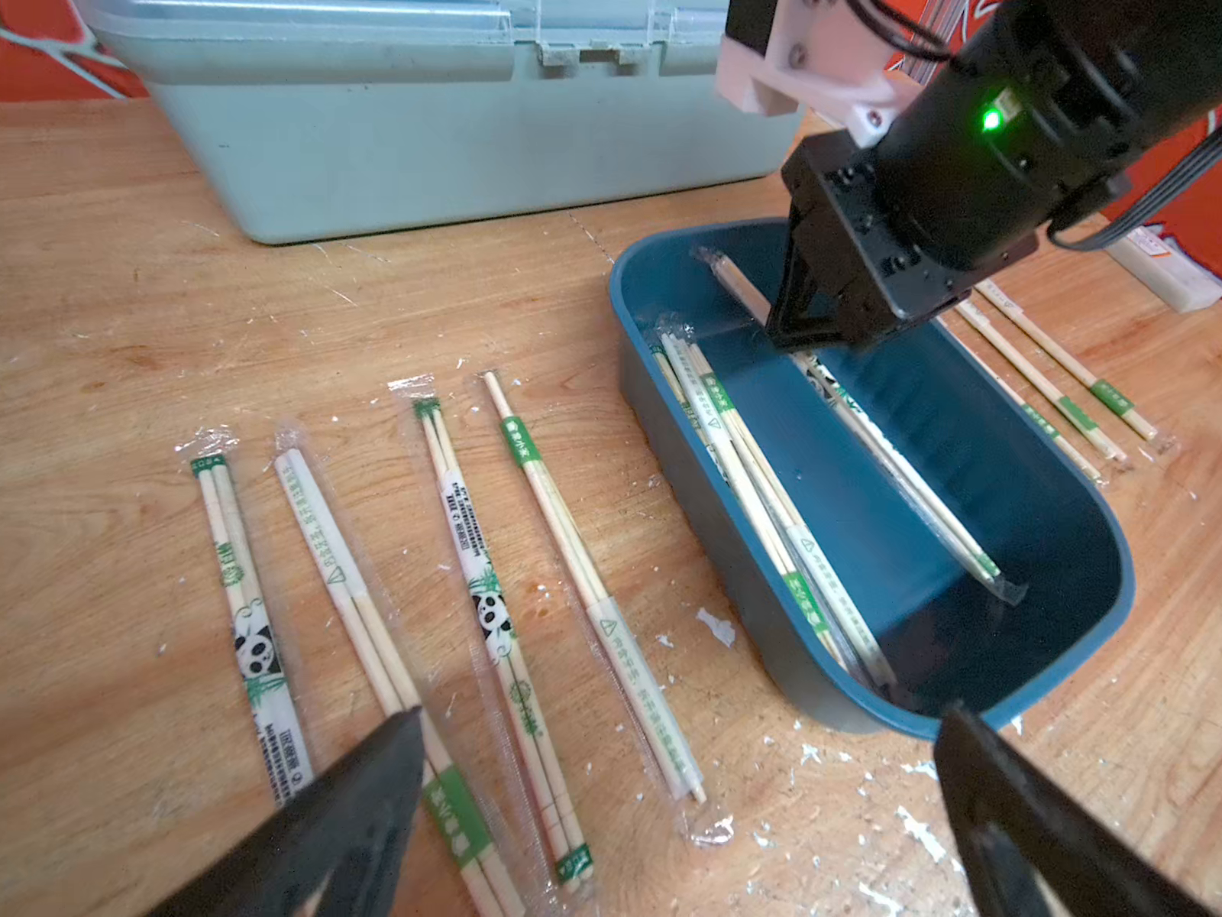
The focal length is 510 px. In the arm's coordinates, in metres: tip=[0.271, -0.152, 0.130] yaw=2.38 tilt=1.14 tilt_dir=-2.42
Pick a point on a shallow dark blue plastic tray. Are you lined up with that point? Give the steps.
Shallow dark blue plastic tray: at (984, 654)
Where the gripper would land if lowered vertically: (617, 801)
Gap right in the picture ~ 0.160 m
Gap up in the picture ~ 0.053 m
Picture right, in the arm's axes = (cos(yaw), sin(yaw)) = (cos(2.38), sin(2.38)) = (-0.724, 0.690)
Picture up, in the arm's axes = (-sin(yaw), cos(yaw)) = (-0.690, -0.724)
Move = gap right * picture right + gap up * picture up = 0.160 * (-0.724, 0.690) + 0.053 * (-0.690, -0.724) = (-0.152, 0.072) m
New position = tip + move = (0.271, -0.152) + (-0.152, 0.072) = (0.119, -0.080) m
Distance to move = sqrt((-0.152)**2 + 0.072**2) = 0.168 m
Lined up (within 0.02 m)? 0.168 >= 0.02, so no
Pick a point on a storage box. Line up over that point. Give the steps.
Storage box: at (358, 116)
Where the gripper would land if lowered vertically: (617, 801)
Gap right in the picture ~ -0.158 m
Gap up in the picture ~ 0.265 m
Picture right, in the arm's axes = (cos(yaw), sin(yaw)) = (cos(2.38), sin(2.38)) = (-0.724, 0.690)
Picture up, in the arm's axes = (-sin(yaw), cos(yaw)) = (-0.690, -0.724)
Move = gap right * picture right + gap up * picture up = -0.158 * (-0.724, 0.690) + 0.265 * (-0.690, -0.724) = (-0.068, -0.301) m
New position = tip + move = (0.271, -0.152) + (-0.068, -0.301) = (0.203, -0.453) m
Distance to move = sqrt((-0.068)**2 + (-0.301)**2) = 0.309 m
Already lined up (within 0.02 m)? 0.309 >= 0.02, so no
